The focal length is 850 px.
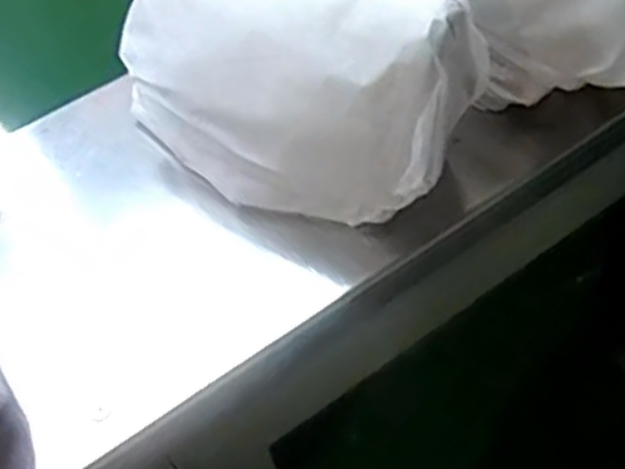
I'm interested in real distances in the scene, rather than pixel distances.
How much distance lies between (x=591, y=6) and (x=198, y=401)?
0.290m

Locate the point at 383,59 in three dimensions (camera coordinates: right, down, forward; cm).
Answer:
(3.4, -8.5, 40.6)

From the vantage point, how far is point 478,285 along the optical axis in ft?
3.273

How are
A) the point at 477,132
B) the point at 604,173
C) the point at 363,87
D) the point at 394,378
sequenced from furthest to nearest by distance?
the point at 394,378 → the point at 604,173 → the point at 477,132 → the point at 363,87

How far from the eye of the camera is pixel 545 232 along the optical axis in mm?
1030

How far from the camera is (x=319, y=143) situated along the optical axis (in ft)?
1.453

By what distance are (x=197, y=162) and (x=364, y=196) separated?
111 mm

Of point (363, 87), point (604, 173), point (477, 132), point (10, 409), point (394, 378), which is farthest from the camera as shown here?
point (394, 378)

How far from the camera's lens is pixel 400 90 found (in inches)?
16.06

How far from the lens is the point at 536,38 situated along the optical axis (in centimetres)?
45.2

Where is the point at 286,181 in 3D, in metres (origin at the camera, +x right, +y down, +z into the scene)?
(-0.014, -0.030, 0.469)

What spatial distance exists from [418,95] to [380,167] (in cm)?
4.8

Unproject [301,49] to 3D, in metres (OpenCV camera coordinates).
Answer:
(-0.005, -0.094, 0.428)

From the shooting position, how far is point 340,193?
1.531 ft

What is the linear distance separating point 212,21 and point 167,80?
0.143 feet

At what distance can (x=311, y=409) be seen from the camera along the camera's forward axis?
96.8 centimetres

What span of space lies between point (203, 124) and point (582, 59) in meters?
0.211

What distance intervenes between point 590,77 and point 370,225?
0.150 m

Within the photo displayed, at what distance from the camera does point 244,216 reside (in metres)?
0.511

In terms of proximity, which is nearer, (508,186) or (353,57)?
(353,57)

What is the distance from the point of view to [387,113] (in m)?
0.416

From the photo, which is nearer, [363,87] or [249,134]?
[363,87]
